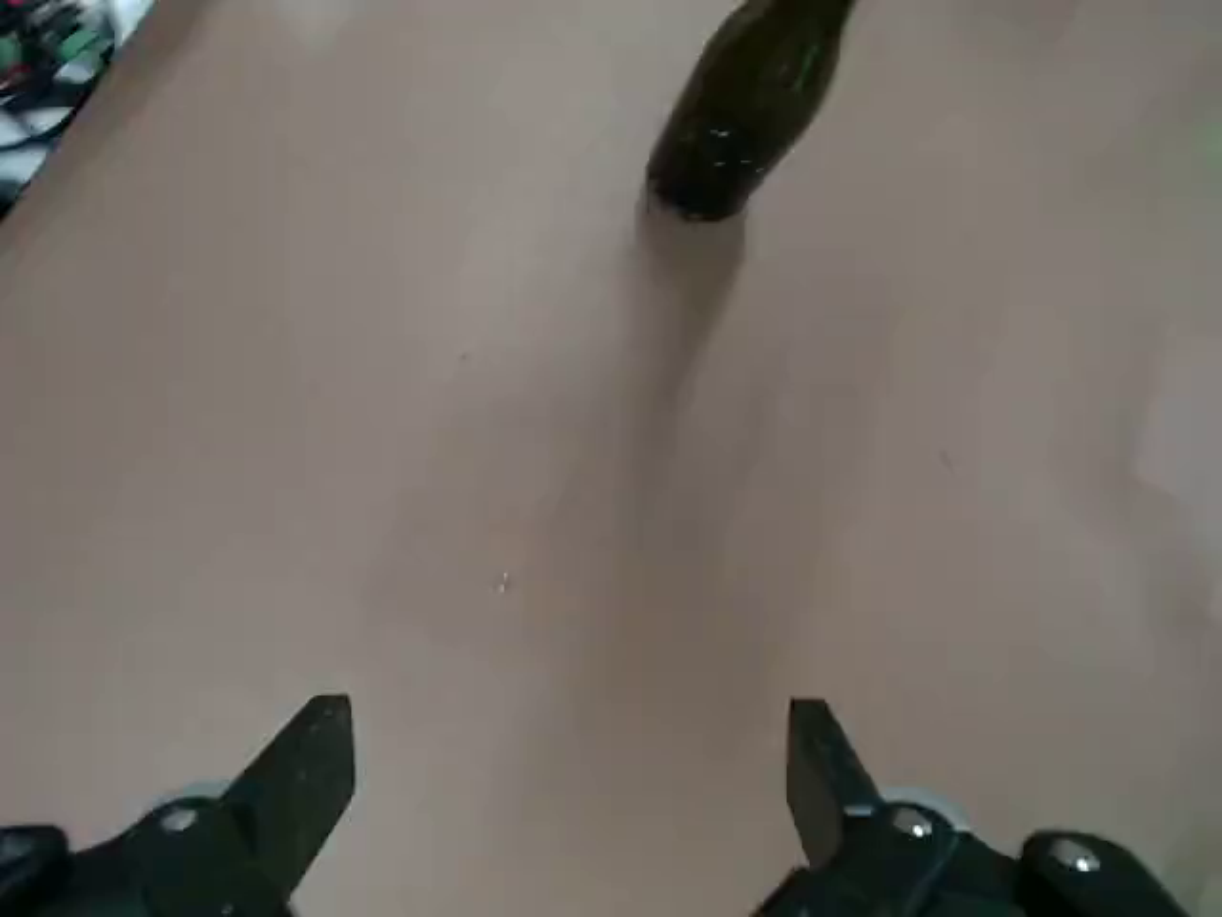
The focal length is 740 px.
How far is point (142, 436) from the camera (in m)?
0.48
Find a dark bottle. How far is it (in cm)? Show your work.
Location: (737, 117)
Opposite edges: (694, 71), (806, 128)
Apparent size = sqrt((806 - 694)^2 + (128 - 71)^2) = 126 px
Physical size ≈ 8.3 cm
Depth = focal length * physical size / apparent size = 740 * 8.3 / 126 = 48.7 cm
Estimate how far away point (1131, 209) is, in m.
0.70
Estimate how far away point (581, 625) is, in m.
0.53
